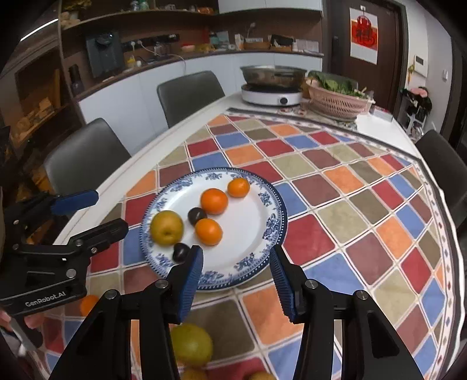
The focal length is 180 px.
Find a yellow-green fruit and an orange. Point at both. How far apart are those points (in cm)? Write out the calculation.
Yellow-green fruit: pixel (166, 229), depth ≈ 20.9 cm
Orange: pixel (214, 201), depth ≈ 24.8 cm
Gap across the image ≈ 6.7 cm
Depth gap = 24.8 - 20.9 = 3.9 cm
Total distance = sqrt(gap across the image^2 + depth gap^2) = sqrt(6.7^2 + 3.9^2) = 7.8 cm
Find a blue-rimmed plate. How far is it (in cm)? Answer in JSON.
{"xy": [253, 222], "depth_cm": 25.1}
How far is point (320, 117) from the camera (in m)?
0.516
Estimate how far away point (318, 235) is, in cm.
23.0
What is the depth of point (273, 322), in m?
0.161
